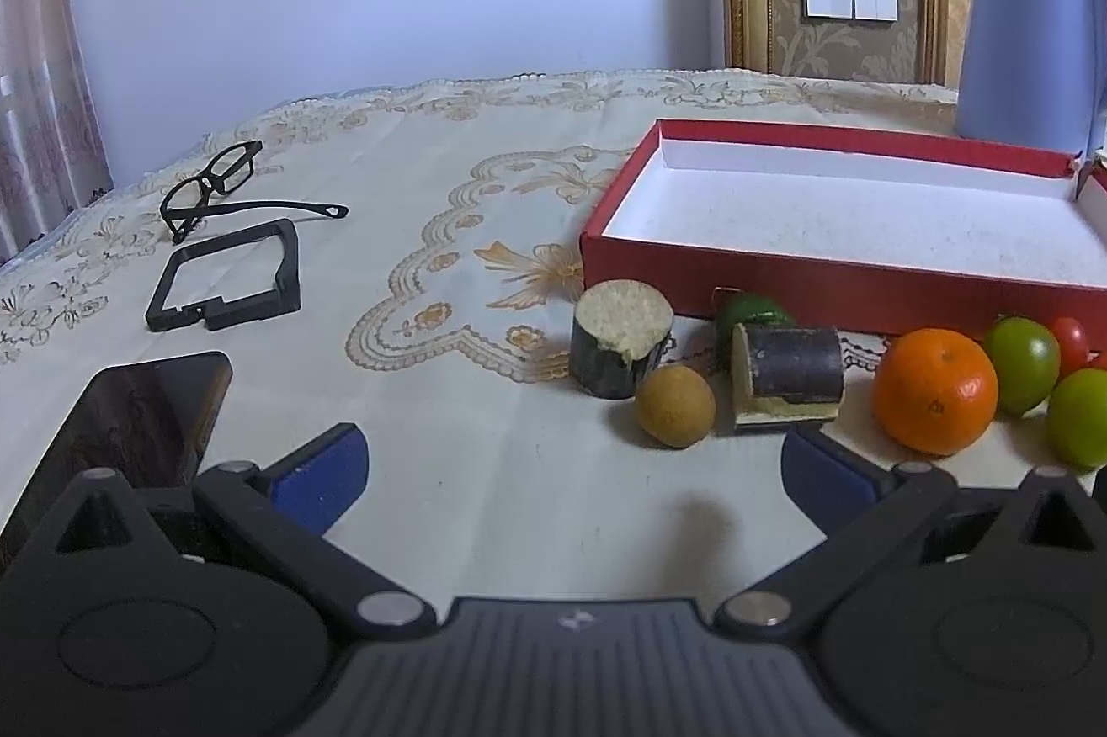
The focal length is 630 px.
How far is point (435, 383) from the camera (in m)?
0.235
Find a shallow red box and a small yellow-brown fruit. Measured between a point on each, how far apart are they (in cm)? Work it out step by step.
Shallow red box: at (867, 232), depth ≈ 32.2 cm
Small yellow-brown fruit: at (675, 403), depth ≈ 19.3 cm
Offset across the image ≈ 14.6 cm
Depth offset = 32.2 - 19.3 = 12.9 cm
Straight-line distance = sqrt(offset across the image^2 + depth offset^2) = sqrt(14.6^2 + 12.9^2) = 19.5 cm
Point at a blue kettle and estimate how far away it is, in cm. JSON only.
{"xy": [1035, 80], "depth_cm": 39.7}
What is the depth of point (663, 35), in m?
1.003
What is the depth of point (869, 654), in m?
0.050
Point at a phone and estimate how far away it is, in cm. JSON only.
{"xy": [141, 421], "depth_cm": 20.7}
